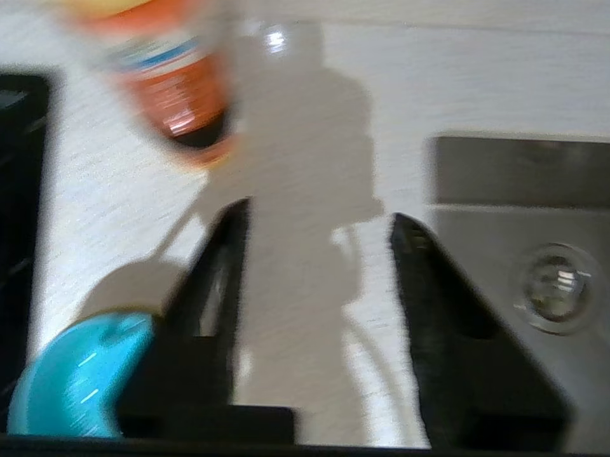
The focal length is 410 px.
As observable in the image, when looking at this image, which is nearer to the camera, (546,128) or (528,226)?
(546,128)

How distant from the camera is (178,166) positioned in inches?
12.48

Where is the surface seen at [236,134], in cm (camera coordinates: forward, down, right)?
(32.5, -7.5, -5.4)

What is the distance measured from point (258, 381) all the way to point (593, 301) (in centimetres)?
50.8

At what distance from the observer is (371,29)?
35.2 centimetres

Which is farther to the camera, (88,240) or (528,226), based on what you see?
(528,226)

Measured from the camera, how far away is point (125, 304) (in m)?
0.297

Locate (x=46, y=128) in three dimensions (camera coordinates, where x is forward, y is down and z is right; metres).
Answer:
(0.310, -0.078, -0.202)

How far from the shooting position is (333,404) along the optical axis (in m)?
0.302

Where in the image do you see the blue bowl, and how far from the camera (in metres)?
[69, 381], 0.258 metres

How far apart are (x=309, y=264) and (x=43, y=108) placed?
0.795 ft

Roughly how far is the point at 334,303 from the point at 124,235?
167 millimetres

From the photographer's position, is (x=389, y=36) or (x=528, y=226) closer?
(x=389, y=36)

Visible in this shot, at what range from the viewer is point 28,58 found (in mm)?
317

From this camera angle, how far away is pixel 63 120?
31.3 centimetres

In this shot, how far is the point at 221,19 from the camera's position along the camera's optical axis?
0.339 meters

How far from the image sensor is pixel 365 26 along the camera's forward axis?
1.154ft

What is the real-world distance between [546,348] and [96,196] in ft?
1.890
